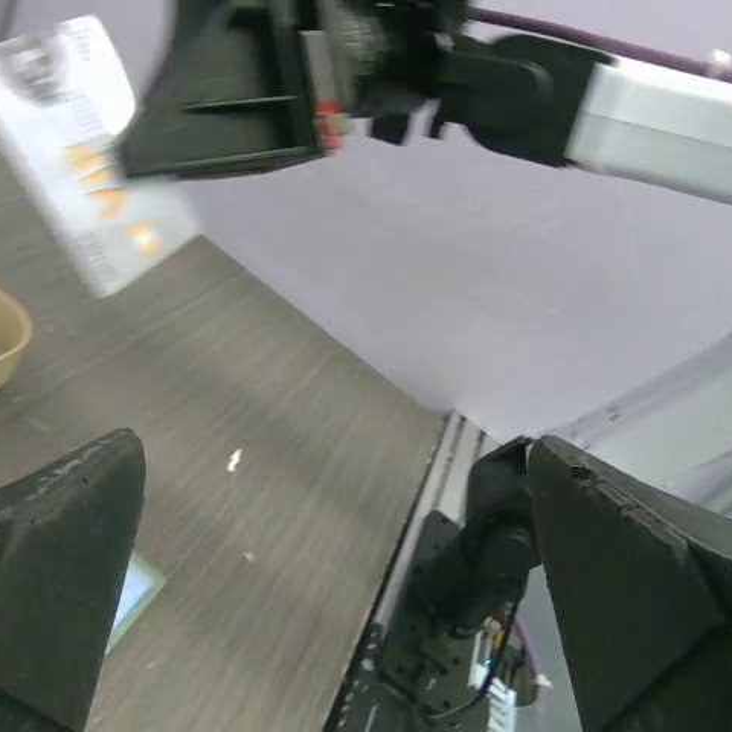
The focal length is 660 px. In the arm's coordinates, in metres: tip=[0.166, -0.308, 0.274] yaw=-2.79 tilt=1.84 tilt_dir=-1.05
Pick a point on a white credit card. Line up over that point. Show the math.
White credit card: pixel (43, 83)
Where the gripper would land: below the picture
Offset right in the picture ≈ -0.115 m
Offset up in the picture ≈ 0.117 m
Picture right, in the arm's axes = (cos(yaw), sin(yaw)) = (cos(-2.79), sin(-2.79)) = (-0.939, -0.344)
Picture up, in the arm's axes = (-sin(yaw), cos(yaw)) = (0.344, -0.939)
Move = offset right × picture right + offset up × picture up = -0.115 × (-0.939, -0.344) + 0.117 × (0.344, -0.939) = (0.148, -0.070) m
Goal = tip + move = (0.166, -0.308) + (0.148, -0.070) = (0.314, -0.378) m
Length of the move = √(0.148² + (-0.070)²) = 0.164 m
Lined up to begin with (within 0.02 m)? 0.164 ≥ 0.02, so no
